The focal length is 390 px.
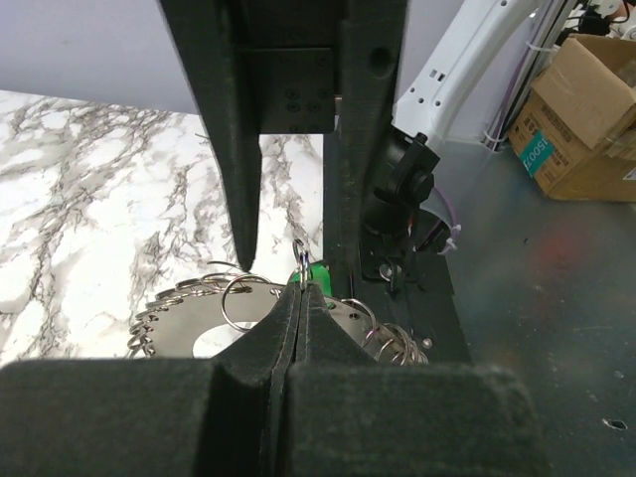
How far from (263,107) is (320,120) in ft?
0.093

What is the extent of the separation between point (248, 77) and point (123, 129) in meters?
0.557

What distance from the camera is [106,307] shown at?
0.400 meters

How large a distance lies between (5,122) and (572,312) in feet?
2.803

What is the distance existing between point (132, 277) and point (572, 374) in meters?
0.497

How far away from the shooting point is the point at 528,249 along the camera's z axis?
1.820ft

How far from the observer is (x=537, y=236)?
0.579m

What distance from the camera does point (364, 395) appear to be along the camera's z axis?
3.2 cm

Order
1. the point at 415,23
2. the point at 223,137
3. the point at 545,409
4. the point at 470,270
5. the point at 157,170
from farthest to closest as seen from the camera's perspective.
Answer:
1. the point at 415,23
2. the point at 157,170
3. the point at 470,270
4. the point at 545,409
5. the point at 223,137

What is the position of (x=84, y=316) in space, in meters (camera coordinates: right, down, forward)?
(-0.238, 0.074, 0.390)

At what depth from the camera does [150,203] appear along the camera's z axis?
1.691 feet

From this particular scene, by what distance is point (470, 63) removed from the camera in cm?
39.6

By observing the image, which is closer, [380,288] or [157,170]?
[380,288]

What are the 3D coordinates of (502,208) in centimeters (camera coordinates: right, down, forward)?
(28.9, -5.6, 61.5)

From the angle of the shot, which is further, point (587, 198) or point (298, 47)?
point (587, 198)

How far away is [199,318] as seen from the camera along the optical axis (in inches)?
6.67

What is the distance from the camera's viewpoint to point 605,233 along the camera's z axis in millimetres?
607
